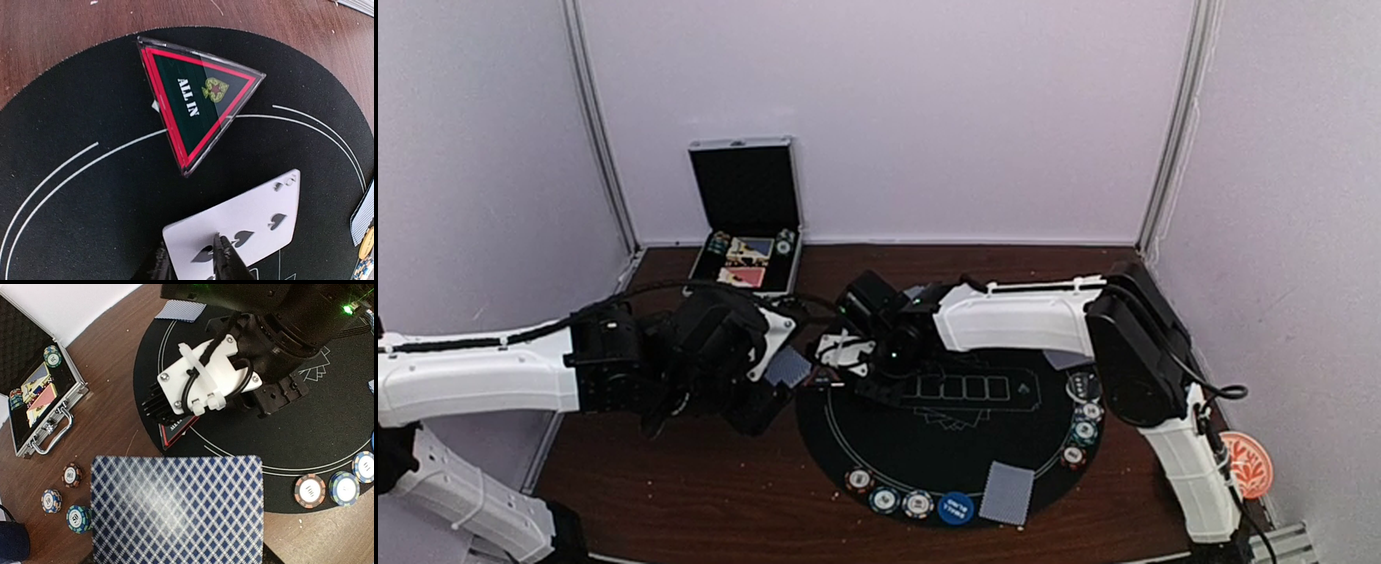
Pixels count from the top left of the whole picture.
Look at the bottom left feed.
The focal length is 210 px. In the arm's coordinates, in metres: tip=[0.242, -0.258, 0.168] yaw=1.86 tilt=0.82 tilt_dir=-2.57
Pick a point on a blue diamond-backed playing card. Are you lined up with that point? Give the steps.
Blue diamond-backed playing card: pixel (177, 515)
Going straight down, the gripper lands at: (181, 546)
Error right in the picture ≈ 0.008 m
Error up in the picture ≈ 0.015 m
Picture right, in the arm's axes = (cos(yaw), sin(yaw)) = (cos(1.86), sin(1.86)) = (-0.285, 0.958)
Picture up, in the arm's axes = (-sin(yaw), cos(yaw)) = (-0.958, -0.285)
Move = error right × picture right + error up × picture up = 0.008 × (-0.285, 0.958) + 0.015 × (-0.958, -0.285) = (-0.017, 0.003) m
Goal = tip + move = (0.242, -0.258) + (-0.017, 0.003) = (0.225, -0.255) m
Distance to move = √((-0.017)² + 0.003²) = 0.017 m
Lined up (within 0.02 m)? 0.017 < 0.02, so yes
